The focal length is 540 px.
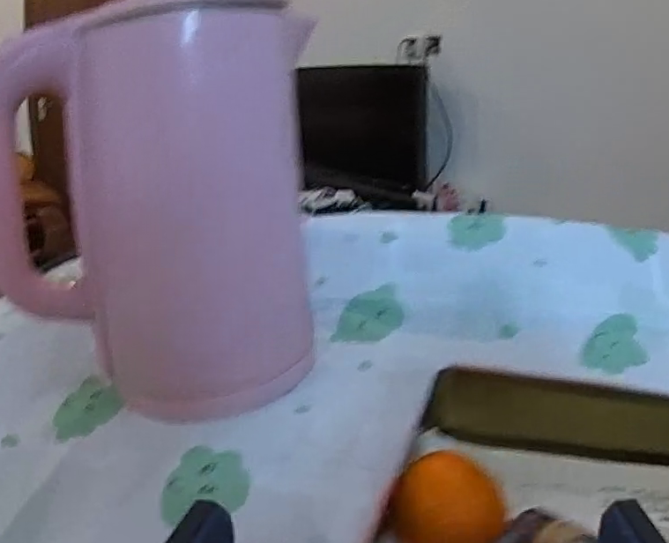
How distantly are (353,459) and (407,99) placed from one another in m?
1.643

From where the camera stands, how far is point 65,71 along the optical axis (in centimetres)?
23.9

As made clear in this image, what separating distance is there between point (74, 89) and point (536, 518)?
28.5cm

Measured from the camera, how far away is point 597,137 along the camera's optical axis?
1372 millimetres

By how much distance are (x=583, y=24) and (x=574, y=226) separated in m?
1.246

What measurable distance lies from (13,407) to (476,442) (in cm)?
27.8

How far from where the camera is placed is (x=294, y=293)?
1.022 ft

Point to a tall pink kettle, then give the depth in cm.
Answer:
(189, 200), 25.9 cm

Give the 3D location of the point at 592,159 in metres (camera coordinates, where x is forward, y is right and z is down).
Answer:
(1.398, 0.720, -0.344)

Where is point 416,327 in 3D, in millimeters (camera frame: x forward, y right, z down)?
(372, 57, 39)

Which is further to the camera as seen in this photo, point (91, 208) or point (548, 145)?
point (548, 145)

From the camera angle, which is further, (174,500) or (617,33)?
(617,33)

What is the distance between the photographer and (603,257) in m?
0.383

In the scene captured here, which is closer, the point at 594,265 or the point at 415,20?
the point at 594,265

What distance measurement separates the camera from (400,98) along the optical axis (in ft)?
5.756

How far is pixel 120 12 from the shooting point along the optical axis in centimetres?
22.4

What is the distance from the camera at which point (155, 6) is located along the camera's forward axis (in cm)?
22.4

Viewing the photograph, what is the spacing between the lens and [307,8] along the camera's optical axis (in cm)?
222.2
